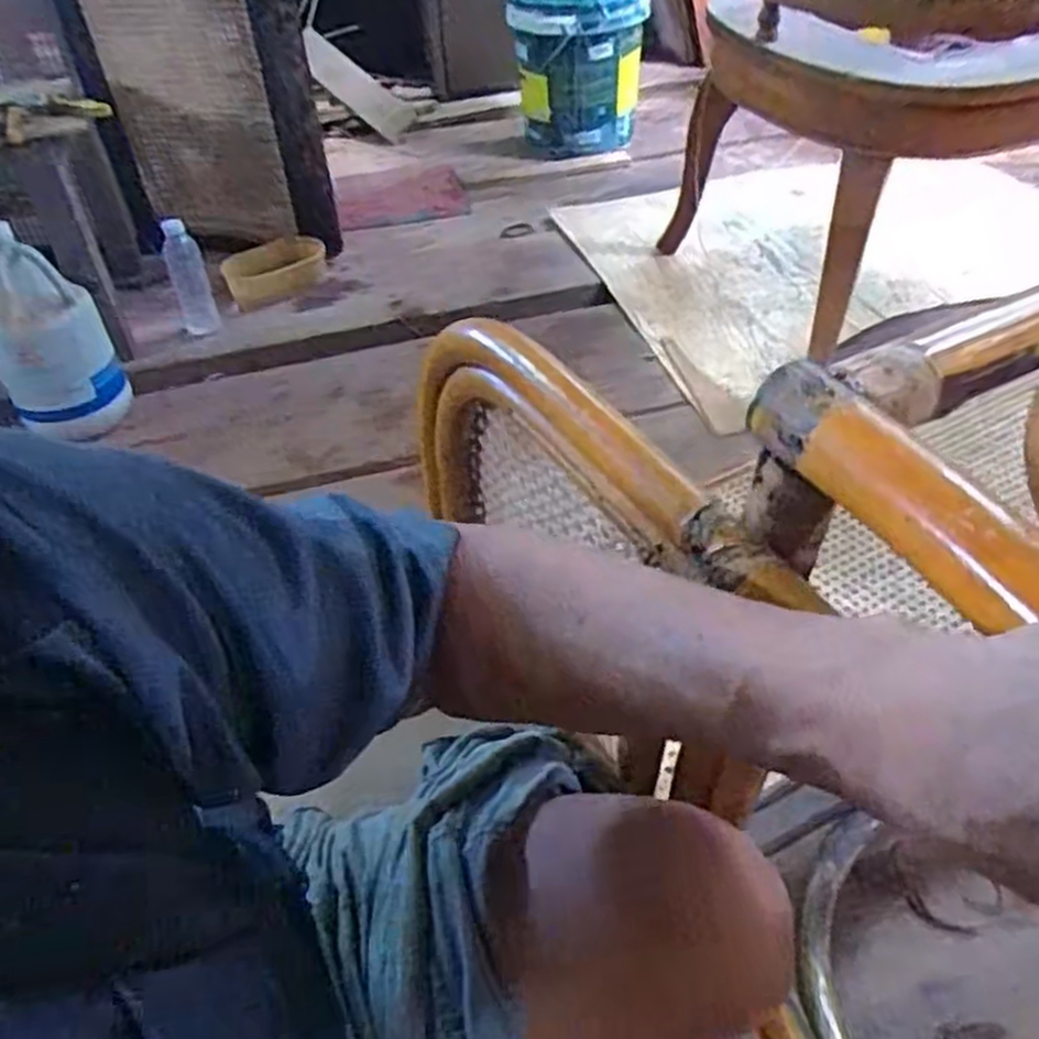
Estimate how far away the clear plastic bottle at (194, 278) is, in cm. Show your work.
Edge pixels: (170, 219), (207, 336)
Real span ≈ 20.7 cm
Span in pixels = √((207 − 170)² + (336 − 219)²) = 123 px
Focal length ≈ 850 px
Depth = focal length × real span / span in pixels = 850 × 20.7 / 123 = 143.0 cm
